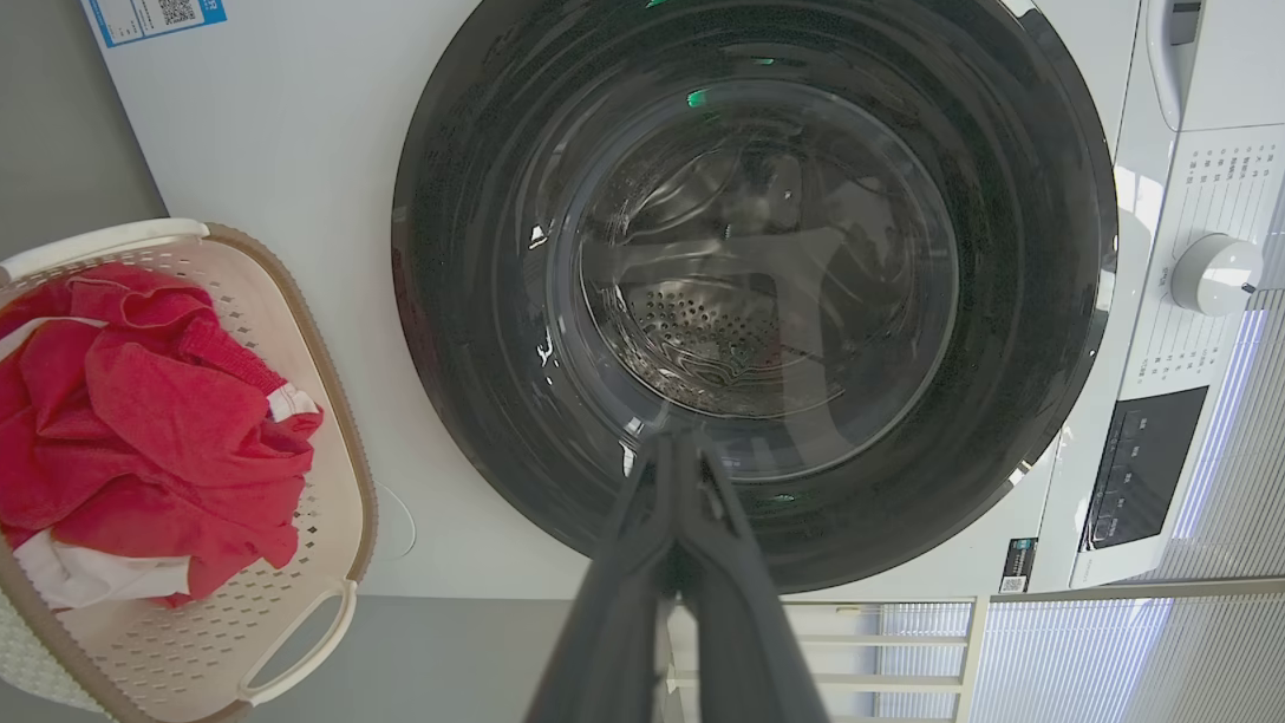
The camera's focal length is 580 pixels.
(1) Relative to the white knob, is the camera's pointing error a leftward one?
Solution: yes
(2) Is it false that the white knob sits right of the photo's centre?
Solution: no
